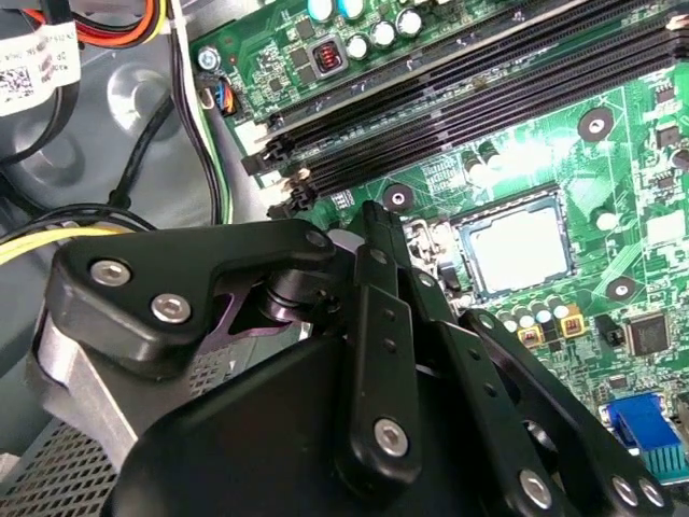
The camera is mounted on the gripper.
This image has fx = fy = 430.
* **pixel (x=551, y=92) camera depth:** 6 inches
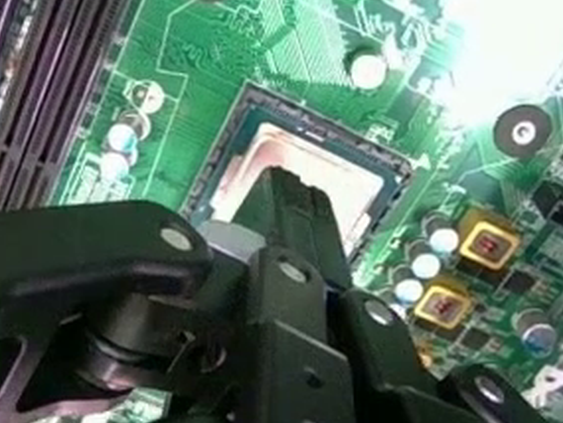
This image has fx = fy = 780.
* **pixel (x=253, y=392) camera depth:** 3 inches
